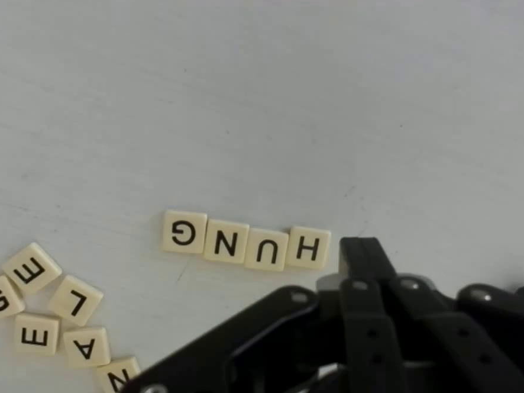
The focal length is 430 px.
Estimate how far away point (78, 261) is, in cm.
19.9
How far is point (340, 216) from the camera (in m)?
0.203
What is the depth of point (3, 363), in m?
0.208
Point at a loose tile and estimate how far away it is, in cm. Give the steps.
Pixel: (37, 334)
Edge pixels: (14, 331), (59, 337)
Span in the image = √((59 - 14)² + (337 - 331)²) = 45 px
True span ≈ 2.0 cm
Depth = focal length · true span / span in the image = 430 · 2.0 / 45 = 19.1 cm
